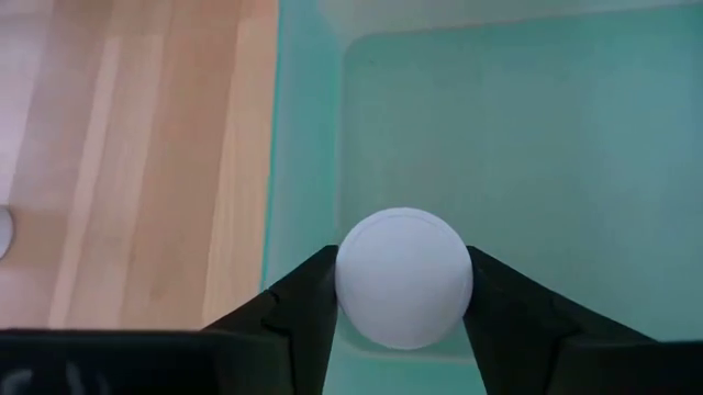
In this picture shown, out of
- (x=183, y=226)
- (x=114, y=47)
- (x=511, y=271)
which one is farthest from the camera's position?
(x=114, y=47)

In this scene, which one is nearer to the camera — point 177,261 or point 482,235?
point 482,235

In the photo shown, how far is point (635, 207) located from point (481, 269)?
0.396 ft

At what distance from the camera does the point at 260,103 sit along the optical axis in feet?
0.66

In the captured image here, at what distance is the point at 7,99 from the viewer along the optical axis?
23.4 centimetres

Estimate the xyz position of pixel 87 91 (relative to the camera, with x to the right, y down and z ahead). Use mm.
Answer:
(-171, -70, 224)

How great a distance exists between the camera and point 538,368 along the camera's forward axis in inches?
2.43

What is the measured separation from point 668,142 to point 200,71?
0.25m

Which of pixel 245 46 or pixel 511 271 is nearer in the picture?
pixel 511 271

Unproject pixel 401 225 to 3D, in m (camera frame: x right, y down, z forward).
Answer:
(0.012, 0.006, 0.094)

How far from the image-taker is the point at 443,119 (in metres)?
0.18

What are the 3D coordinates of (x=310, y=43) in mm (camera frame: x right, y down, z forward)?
(-25, -90, 202)

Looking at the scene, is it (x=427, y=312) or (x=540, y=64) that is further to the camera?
(x=540, y=64)

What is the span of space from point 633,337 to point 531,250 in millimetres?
113

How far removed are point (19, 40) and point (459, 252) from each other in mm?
324

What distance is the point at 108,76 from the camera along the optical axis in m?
0.22

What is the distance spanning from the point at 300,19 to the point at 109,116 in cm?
13.2

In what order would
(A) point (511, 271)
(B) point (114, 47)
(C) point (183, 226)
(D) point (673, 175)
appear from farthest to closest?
1. (B) point (114, 47)
2. (C) point (183, 226)
3. (D) point (673, 175)
4. (A) point (511, 271)

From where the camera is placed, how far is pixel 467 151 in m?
0.18

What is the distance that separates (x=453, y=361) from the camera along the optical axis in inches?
6.20

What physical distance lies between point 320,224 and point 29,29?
0.25 m

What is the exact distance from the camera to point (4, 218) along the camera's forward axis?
21.0 centimetres

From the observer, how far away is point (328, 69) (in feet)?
0.65
